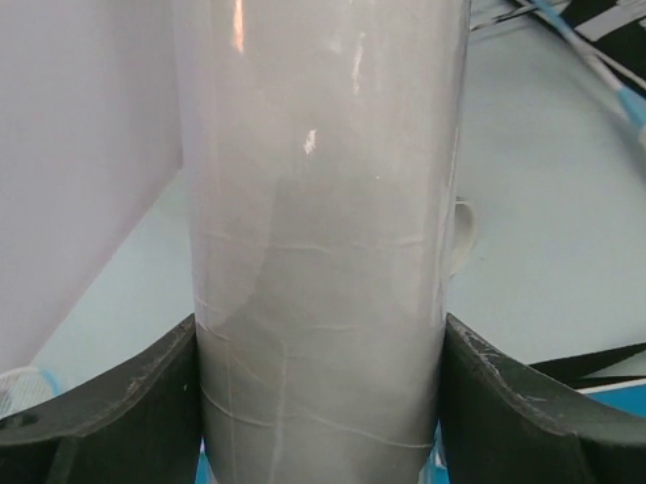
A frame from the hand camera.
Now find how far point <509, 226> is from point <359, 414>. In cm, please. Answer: roughly 34.0 cm
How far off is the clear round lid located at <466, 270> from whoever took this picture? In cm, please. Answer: not in this picture
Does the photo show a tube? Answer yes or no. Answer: yes
